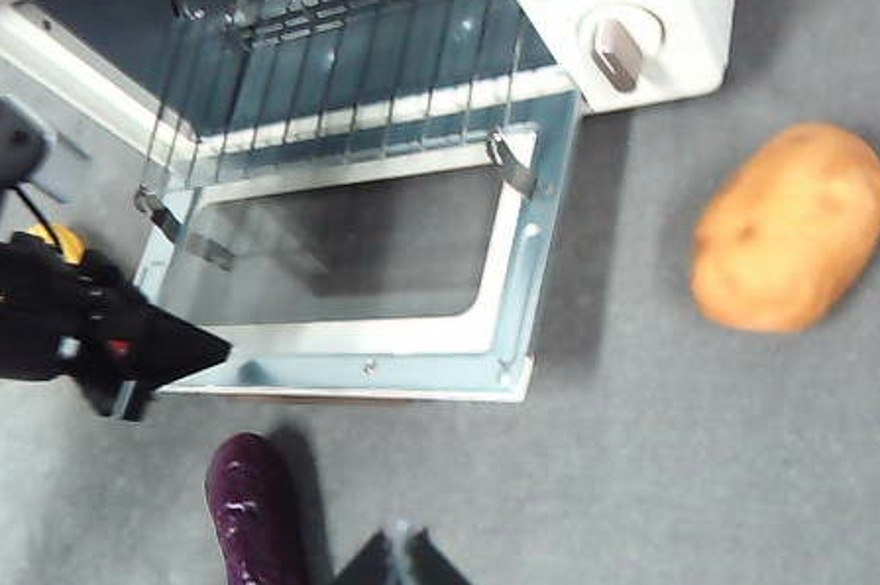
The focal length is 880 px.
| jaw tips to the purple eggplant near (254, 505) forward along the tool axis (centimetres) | 29.4 |
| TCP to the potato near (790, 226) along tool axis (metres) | 0.226 |
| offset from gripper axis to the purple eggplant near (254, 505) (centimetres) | 7.9 left, then 15.7 down |
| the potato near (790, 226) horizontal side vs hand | right |
